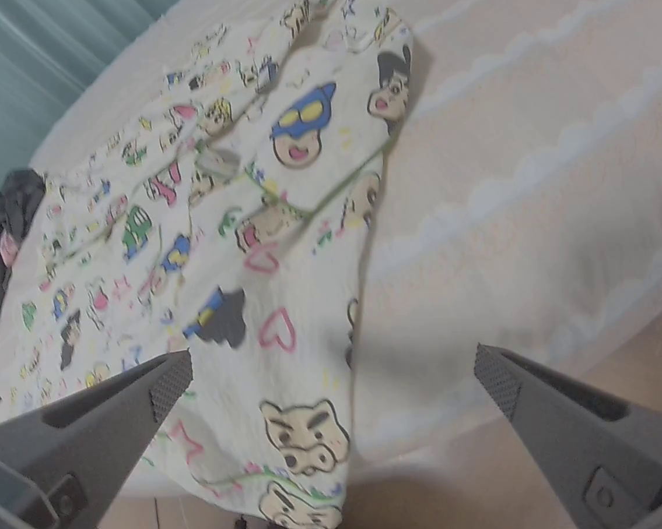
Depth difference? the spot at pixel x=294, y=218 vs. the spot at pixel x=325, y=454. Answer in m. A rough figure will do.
0.03 metres

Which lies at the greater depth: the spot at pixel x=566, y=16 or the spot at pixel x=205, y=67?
the spot at pixel x=205, y=67

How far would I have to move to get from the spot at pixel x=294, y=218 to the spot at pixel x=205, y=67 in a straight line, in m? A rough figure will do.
0.29 metres

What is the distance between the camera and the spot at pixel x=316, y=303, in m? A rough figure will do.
0.16 metres

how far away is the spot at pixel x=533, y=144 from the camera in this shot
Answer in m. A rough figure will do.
0.13 metres

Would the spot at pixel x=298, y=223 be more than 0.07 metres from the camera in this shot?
yes

